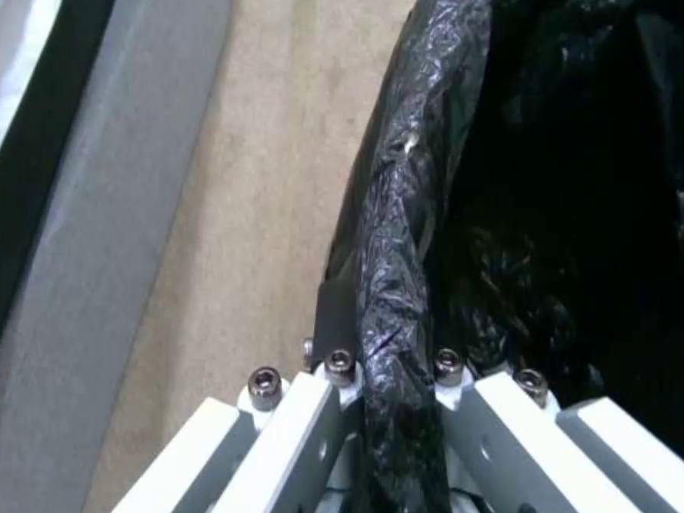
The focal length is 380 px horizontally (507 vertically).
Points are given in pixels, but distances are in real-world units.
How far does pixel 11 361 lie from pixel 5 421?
0.140 ft

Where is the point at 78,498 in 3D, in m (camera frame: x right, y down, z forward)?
(-0.311, 0.215, 0.434)

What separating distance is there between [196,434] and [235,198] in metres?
0.509

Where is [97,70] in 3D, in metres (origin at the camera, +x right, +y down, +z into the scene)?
(-0.278, -0.159, 0.426)

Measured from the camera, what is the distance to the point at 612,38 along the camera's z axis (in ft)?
0.536

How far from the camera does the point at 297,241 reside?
1.695 feet

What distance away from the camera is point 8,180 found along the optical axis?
30.4 cm

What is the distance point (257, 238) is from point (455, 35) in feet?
1.452

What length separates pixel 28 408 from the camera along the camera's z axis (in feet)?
1.184

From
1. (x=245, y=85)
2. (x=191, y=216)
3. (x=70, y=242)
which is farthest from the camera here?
(x=245, y=85)

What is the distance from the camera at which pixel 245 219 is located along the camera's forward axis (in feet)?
1.792

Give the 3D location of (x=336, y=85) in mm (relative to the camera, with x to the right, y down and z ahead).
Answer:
(-8, -202, 599)

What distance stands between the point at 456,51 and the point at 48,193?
1.313 feet

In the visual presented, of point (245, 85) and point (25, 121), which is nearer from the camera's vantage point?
point (25, 121)

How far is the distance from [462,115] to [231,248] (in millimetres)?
460

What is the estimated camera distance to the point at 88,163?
15.81 inches

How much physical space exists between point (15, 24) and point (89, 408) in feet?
1.024

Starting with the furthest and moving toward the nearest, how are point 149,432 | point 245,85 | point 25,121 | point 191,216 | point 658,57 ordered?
point 245,85
point 191,216
point 149,432
point 25,121
point 658,57

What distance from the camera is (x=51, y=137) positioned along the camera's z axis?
0.358 m

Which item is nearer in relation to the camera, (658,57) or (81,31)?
(658,57)

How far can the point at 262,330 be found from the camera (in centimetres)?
48.2

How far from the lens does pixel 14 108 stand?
0.966ft
